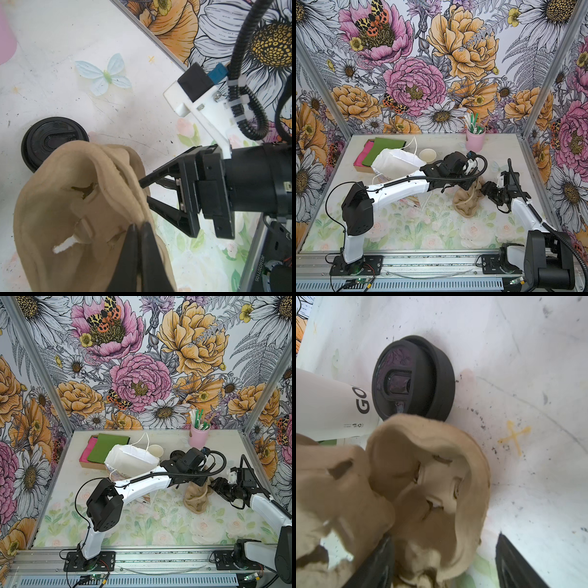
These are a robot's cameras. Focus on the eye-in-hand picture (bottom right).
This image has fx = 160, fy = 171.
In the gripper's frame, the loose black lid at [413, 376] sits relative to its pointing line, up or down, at 3.1 in up.
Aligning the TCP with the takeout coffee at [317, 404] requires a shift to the left.
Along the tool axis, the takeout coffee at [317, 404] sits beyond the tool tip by 4.6 in.
